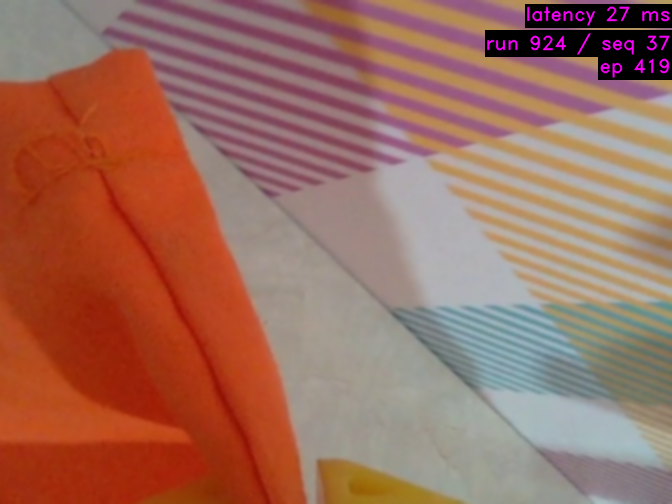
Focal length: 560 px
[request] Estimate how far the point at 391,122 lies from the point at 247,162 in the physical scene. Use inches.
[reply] 2.7 in
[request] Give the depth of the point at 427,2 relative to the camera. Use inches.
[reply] 5.3 in
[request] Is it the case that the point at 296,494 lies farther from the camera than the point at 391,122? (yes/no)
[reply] no
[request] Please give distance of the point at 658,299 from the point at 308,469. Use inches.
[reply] 5.9 in
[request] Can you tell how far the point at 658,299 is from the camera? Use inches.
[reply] 7.8 in
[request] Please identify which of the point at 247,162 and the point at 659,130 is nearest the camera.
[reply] the point at 659,130
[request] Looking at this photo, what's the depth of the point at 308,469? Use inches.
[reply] 9.3 in
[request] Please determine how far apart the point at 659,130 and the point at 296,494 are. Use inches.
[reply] 5.0 in
